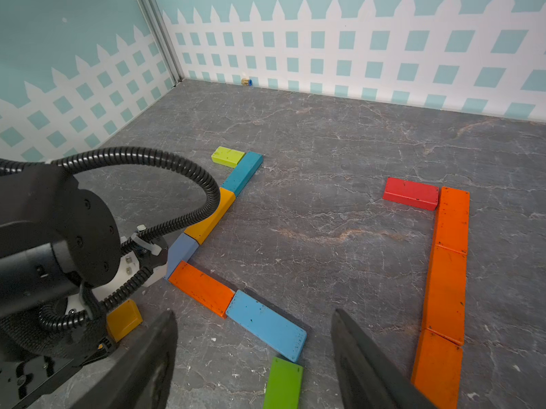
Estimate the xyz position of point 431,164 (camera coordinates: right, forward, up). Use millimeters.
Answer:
(236, 364, 57)

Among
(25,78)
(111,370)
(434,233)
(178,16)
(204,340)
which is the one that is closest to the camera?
(111,370)

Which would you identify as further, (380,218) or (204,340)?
(380,218)

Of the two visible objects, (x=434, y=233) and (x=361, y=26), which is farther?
(x=361, y=26)

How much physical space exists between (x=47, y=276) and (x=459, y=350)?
30.9 cm

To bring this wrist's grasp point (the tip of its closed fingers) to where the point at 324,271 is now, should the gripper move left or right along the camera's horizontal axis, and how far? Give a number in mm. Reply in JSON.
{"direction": "right", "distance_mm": 68}

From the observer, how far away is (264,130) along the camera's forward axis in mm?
471

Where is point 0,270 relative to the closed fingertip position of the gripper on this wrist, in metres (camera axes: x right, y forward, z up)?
(-0.126, 0.006, 0.018)

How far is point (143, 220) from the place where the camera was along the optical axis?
14.54 inches

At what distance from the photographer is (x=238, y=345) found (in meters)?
0.251

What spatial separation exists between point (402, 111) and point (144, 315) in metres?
0.524

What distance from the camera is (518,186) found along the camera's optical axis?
1.065 feet

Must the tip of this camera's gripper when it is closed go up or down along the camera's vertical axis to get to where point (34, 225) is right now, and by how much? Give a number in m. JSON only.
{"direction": "up", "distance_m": 0.039}

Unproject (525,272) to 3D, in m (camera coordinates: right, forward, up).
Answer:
(0.261, 0.263, -0.066)

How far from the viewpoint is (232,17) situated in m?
0.534

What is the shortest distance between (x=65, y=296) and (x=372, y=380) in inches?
6.09

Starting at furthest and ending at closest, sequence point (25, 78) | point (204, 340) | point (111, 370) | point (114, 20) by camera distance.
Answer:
point (114, 20)
point (25, 78)
point (204, 340)
point (111, 370)

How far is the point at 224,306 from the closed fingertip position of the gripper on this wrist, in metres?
0.183

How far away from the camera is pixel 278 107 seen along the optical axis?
51.1 centimetres

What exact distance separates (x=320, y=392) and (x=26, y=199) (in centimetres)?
26.1

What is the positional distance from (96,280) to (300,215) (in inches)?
10.10

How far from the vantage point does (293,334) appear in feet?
0.785

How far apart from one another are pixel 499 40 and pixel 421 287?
1.270 feet

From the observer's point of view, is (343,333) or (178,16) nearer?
(343,333)

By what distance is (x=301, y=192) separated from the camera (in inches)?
14.32

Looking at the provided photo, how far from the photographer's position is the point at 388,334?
0.797 ft

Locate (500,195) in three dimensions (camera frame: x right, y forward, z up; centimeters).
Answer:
(28.9, 32.0, 1.1)
